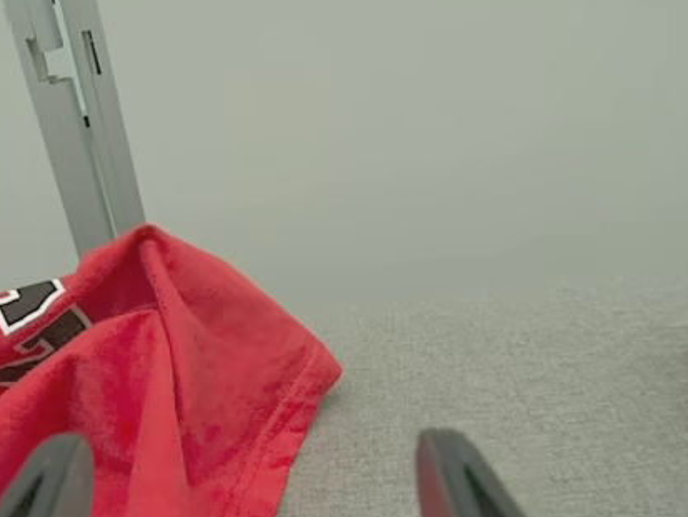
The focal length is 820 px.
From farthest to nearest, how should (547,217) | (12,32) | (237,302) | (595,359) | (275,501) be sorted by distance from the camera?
(547,217) > (12,32) > (595,359) > (237,302) > (275,501)

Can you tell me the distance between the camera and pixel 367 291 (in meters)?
0.780

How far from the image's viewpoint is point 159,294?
0.992 feet

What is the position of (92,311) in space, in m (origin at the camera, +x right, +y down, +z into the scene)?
(-0.095, 0.019, 0.305)

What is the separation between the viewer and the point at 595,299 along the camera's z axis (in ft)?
1.429

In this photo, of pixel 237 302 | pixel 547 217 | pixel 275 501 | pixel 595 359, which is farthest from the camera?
pixel 547 217

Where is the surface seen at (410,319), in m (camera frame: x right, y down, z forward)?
(0.033, 0.032, 0.435)

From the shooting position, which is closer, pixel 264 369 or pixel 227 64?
pixel 264 369

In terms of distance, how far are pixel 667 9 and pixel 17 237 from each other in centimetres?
57.5

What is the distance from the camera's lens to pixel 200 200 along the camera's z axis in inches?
29.41

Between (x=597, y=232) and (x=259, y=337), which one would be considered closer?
(x=259, y=337)

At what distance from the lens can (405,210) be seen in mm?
753

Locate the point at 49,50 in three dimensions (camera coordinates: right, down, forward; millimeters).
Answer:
(-249, -175, 701)

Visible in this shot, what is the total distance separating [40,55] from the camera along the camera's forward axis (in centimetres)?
70.3

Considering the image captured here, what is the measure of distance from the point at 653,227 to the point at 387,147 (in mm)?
238

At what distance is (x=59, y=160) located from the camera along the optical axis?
73.4 cm

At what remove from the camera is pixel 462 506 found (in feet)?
0.306

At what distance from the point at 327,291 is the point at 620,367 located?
0.437 metres

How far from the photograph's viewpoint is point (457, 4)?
0.695 metres

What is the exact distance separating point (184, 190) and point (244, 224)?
0.061 metres

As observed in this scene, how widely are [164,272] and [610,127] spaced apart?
52.1 centimetres

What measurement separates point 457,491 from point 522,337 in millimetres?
311

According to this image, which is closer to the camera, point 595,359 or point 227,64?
point 595,359
